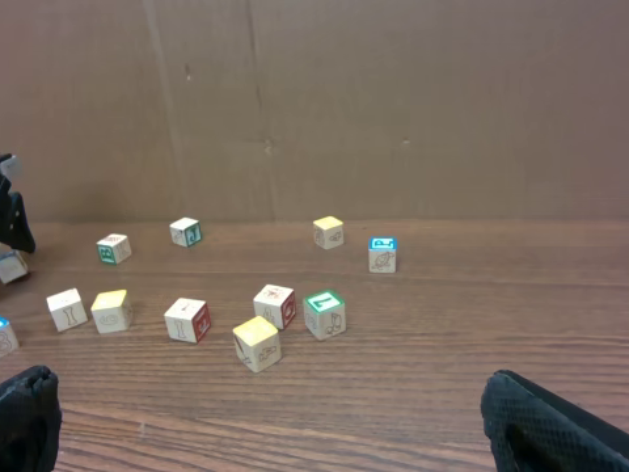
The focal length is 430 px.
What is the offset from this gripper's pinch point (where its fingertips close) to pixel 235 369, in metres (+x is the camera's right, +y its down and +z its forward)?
(-0.061, 0.081, 0.270)

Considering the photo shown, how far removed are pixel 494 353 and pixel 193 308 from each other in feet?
0.89

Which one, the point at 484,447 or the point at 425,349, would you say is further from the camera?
the point at 425,349

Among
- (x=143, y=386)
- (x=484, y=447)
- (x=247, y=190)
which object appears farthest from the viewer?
(x=247, y=190)

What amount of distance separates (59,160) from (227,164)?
0.993ft

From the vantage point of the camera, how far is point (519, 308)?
41.9 centimetres

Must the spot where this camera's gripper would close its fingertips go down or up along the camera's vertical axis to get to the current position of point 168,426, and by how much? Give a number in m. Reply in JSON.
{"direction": "down", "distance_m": 0.109}

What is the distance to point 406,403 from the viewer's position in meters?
0.32

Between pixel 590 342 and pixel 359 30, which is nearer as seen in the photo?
pixel 590 342

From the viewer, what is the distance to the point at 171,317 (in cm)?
39.4

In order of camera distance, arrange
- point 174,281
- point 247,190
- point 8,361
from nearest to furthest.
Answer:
1. point 8,361
2. point 174,281
3. point 247,190

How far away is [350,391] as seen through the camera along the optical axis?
336 millimetres

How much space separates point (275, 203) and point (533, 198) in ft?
1.18

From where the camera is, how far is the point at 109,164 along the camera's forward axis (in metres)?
0.66

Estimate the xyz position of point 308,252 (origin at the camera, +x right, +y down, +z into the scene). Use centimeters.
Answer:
(-0.9, 2.1, 55.3)

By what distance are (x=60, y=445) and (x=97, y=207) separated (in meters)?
0.49

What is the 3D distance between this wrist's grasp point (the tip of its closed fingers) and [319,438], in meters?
0.23

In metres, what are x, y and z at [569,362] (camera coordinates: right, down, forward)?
(0.201, 0.100, 0.352)

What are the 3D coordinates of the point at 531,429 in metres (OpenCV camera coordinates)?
(0.040, 0.036, 0.082)

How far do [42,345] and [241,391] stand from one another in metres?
0.23

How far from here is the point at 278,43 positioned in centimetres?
55.1

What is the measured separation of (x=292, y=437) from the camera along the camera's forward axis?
30.0cm

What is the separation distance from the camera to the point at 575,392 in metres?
0.32

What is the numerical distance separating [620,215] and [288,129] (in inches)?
17.91

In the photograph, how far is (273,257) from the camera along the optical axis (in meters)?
0.54

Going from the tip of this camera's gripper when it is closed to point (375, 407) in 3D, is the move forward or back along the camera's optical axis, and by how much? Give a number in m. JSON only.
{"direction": "forward", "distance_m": 0.227}

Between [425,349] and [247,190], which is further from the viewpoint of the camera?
[247,190]
